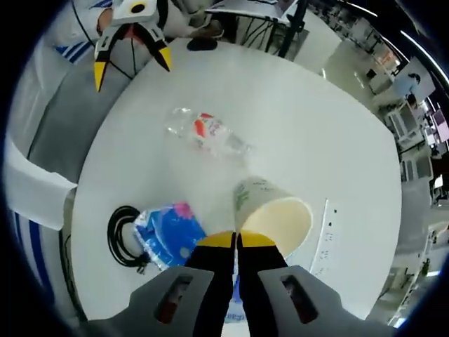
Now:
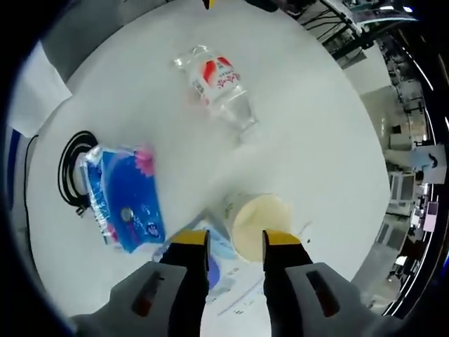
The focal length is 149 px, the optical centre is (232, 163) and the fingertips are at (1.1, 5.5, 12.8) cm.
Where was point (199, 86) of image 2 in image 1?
[199, 141]
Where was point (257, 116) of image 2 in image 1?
[247, 141]
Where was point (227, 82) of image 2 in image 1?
[216, 130]
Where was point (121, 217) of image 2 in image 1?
[181, 256]
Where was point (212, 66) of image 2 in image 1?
[200, 124]
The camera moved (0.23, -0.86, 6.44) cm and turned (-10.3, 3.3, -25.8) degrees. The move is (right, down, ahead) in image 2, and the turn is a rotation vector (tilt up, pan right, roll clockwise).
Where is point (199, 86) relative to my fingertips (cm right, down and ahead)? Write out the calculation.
Match in image 1: (199, 141)
Lens distortion: too large to triangulate
Estimated depth ≈ 15.6 cm
Right of the camera ≈ -3.9 cm
Down from the camera ≈ -9.2 cm
Offset = (right, down, depth) - fingertips = (-3.9, -9.2, 15.6) - (1.1, 5.5, 12.8) = (-5.0, -14.7, 2.8) cm
Is that point where the fingertips would close? no
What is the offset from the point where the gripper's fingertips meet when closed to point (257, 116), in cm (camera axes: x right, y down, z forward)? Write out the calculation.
Match in image 1: (247, 141)
Lens distortion: small
Without the rotation = (247, 141) rotated by (10.3, -3.3, 25.8) degrees = (253, 121)
Shift in y = 121 - 116 = 5 px, too small to triangulate
Estimated depth ≈ 21.9 cm
Right of the camera ≈ 3.9 cm
Down from the camera ≈ -7.4 cm
Offset = (right, down, depth) - fingertips = (3.9, -7.4, 21.9) - (1.1, 5.5, 12.8) = (2.8, -12.9, 9.1) cm
Is that point where the fingertips would close? no
